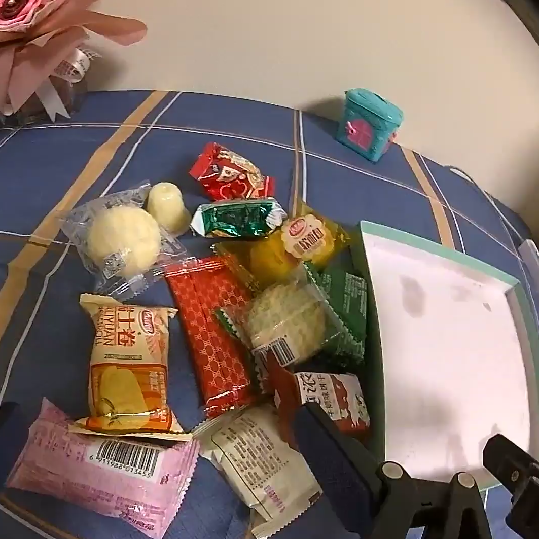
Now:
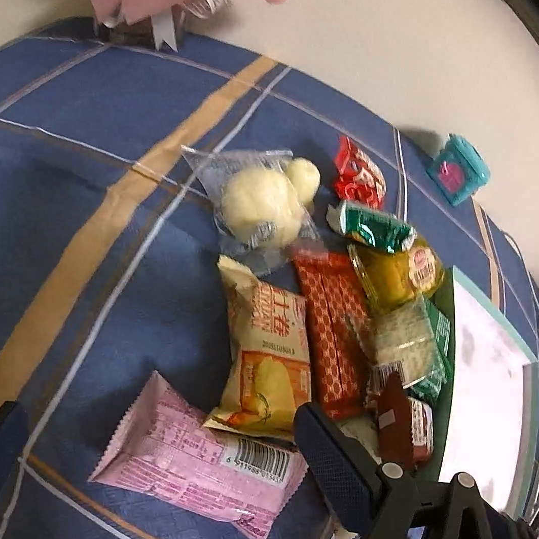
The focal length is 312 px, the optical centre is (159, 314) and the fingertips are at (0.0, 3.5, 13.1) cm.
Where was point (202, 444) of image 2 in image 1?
[67, 446]
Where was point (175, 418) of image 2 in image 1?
[48, 428]
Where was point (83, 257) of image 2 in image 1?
out of view
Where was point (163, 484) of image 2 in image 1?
[45, 481]
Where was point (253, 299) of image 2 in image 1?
[98, 322]
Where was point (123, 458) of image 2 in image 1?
[18, 463]
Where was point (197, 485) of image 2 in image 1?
[69, 480]
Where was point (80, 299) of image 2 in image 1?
out of view
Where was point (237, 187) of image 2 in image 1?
[89, 232]
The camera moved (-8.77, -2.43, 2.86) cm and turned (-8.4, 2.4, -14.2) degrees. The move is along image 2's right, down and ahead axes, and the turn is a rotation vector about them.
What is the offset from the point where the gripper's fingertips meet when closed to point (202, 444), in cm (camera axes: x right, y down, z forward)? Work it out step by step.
In image 1: (67, 446)
Lens distortion: too large to triangulate
Depth ≈ 12.9 cm
Right of the camera ≈ 1.9 cm
Down from the camera ≈ 5.8 cm
From the fingertips = (right, down, depth) − fingertips = (1.9, 5.8, 12.9) − (0.0, 3.5, 13.1) = (1.9, 2.3, -0.2) cm
If I closed now, would that point be between the fingertips? no
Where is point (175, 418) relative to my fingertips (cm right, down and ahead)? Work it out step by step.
In image 1: (48, 428)
Lens distortion: too large to triangulate
Depth ≈ 13.5 cm
Right of the camera ≈ 0.7 cm
Down from the camera ≈ 4.7 cm
From the fingertips = (right, down, depth) − fingertips = (0.7, 4.7, 13.5) − (0.0, 3.5, 13.1) = (0.7, 1.2, 0.4) cm
If I closed now, would that point be between the fingertips? maybe
